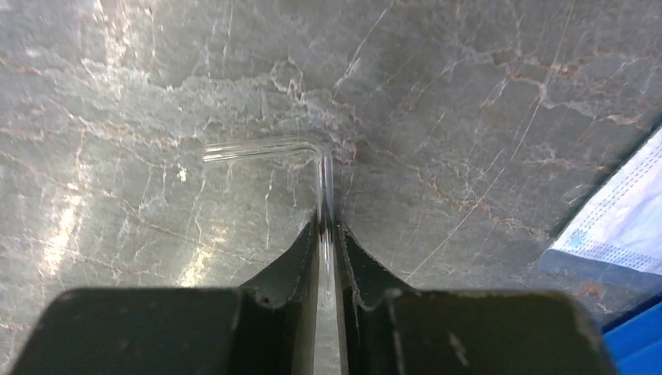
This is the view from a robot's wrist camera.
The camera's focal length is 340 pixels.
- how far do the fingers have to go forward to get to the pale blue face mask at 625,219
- 0.8 cm
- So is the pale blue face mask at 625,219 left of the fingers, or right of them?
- right
